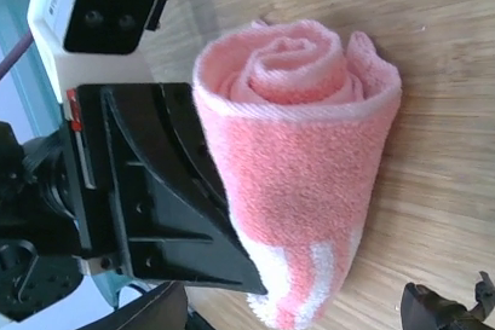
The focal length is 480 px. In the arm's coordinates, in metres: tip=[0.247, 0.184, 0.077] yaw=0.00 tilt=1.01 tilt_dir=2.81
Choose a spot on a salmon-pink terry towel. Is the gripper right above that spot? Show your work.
Salmon-pink terry towel: at (297, 110)
Going straight down, the gripper lands at: (439, 231)
Gap right in the image ≈ -0.023 m
Gap up in the image ≈ 0.049 m
Image right, in the arm's axes = (cos(yaw), sin(yaw)) = (cos(0.00), sin(0.00)) = (1.000, 0.000)
Image up, in the arm's axes = (-sin(yaw), cos(yaw)) = (0.000, 1.000)
Move = gap right * image right + gap up * image up = -0.023 * (1.000, 0.000) + 0.049 * (0.000, 1.000) = (-0.023, 0.049) m
Goal = tip + move = (0.247, 0.184) + (-0.023, 0.049) = (0.224, 0.233) m
Distance to move = sqrt((-0.023)^2 + 0.049^2) = 0.054 m
Lined up (within 0.02 m)? 0.054 >= 0.02, so no
